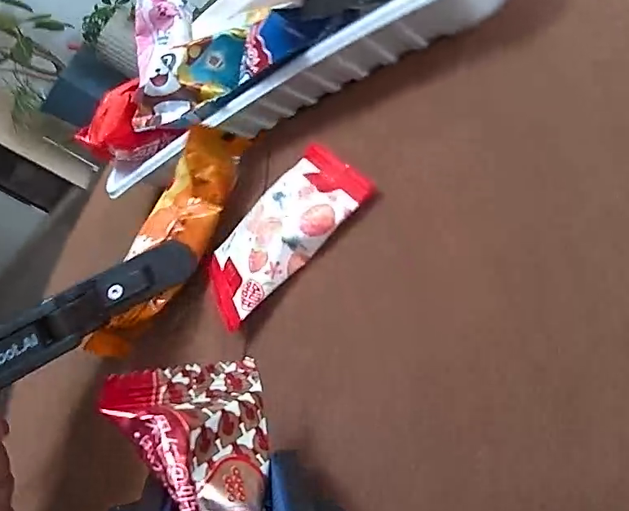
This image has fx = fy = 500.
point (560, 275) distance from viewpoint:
10.1 cm
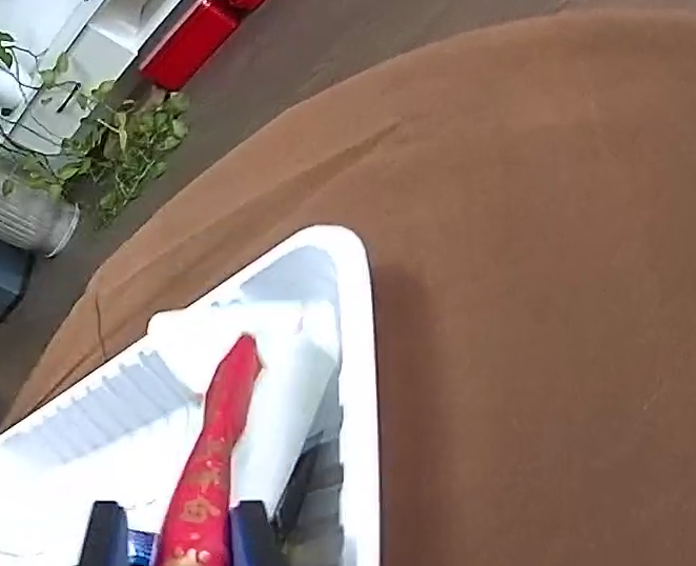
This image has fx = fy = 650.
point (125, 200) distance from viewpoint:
178.9 cm
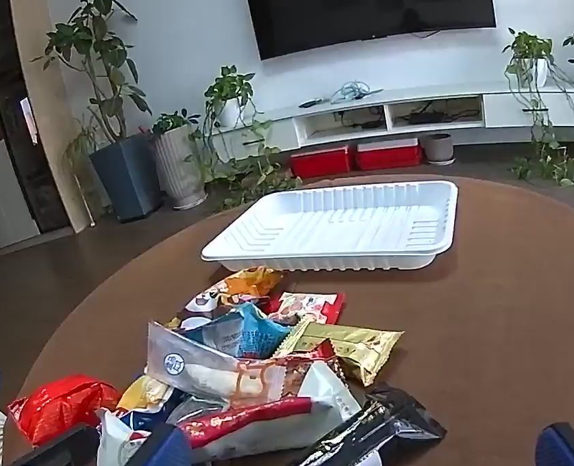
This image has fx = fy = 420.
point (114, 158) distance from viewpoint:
241.1 cm
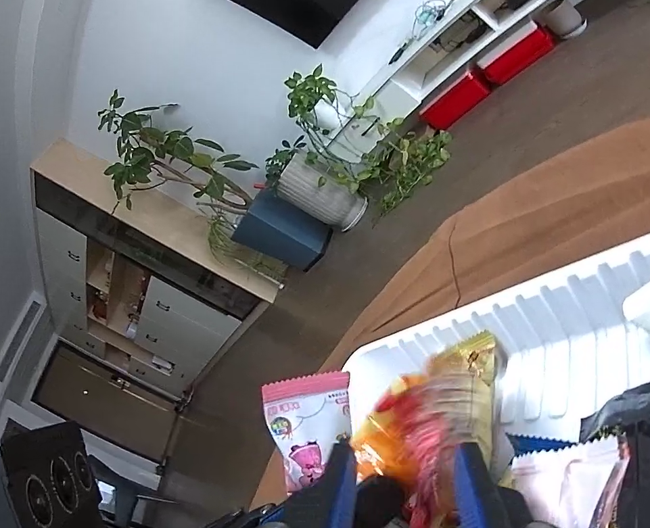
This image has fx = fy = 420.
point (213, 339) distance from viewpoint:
366.2 cm
